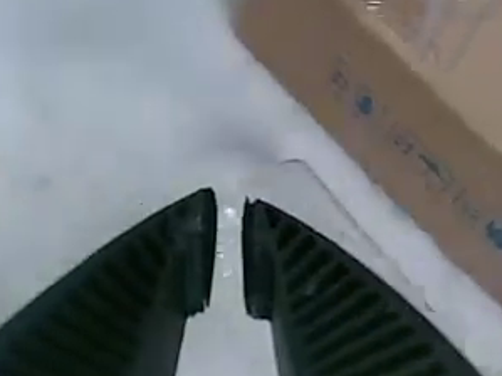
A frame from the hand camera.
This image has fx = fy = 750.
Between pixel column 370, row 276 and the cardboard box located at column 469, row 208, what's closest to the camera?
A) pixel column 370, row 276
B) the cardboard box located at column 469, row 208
A
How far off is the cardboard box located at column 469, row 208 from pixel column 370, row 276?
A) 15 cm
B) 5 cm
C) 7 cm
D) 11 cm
C
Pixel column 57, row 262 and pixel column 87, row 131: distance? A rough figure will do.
4 cm
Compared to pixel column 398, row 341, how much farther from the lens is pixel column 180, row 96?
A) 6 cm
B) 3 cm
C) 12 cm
C
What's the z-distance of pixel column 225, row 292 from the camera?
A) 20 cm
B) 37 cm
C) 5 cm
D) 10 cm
A
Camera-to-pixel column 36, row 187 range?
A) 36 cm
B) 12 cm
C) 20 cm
C
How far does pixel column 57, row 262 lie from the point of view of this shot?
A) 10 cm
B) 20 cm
B
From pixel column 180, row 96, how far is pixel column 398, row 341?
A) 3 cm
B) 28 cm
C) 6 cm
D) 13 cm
D
